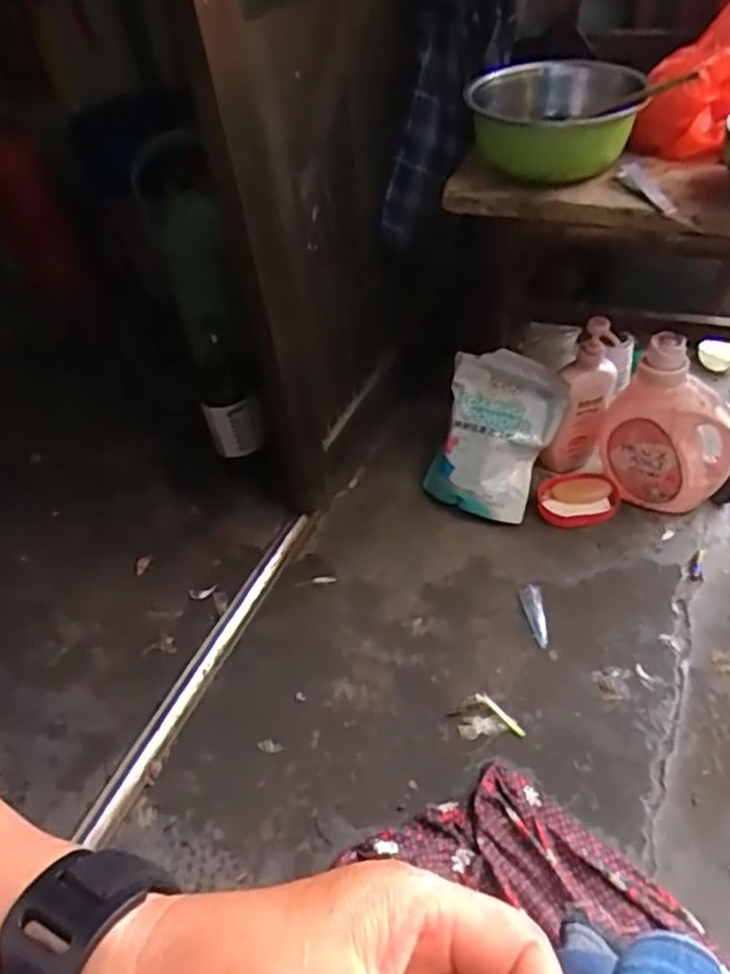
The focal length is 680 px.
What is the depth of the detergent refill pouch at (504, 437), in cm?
99.1
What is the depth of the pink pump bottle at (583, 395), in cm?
97.6
